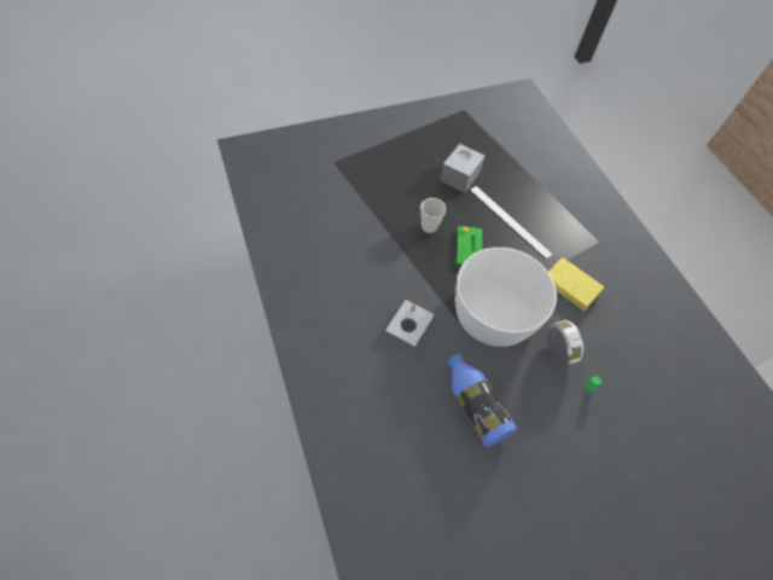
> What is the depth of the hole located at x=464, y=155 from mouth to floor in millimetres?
8
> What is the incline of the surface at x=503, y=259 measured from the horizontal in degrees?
83
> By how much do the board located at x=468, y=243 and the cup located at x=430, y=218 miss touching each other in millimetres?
45
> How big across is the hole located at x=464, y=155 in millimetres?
36
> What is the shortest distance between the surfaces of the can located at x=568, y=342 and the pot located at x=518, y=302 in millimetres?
16
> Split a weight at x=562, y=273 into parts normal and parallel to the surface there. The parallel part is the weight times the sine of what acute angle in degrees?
0
